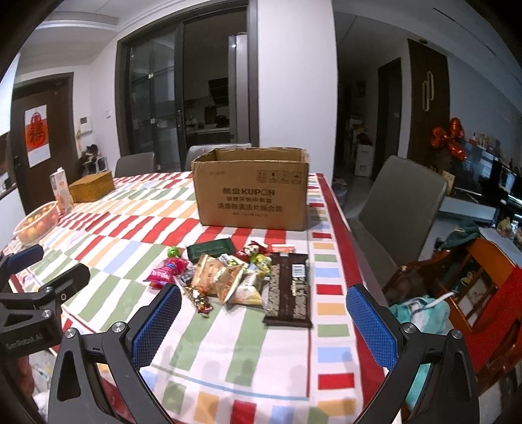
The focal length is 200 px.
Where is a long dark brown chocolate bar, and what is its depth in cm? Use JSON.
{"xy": [287, 308], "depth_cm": 23.1}
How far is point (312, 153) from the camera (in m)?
1.448
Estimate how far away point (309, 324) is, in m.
0.220
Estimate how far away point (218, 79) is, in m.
2.895
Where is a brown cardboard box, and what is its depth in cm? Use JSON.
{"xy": [243, 187], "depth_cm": 37.5}
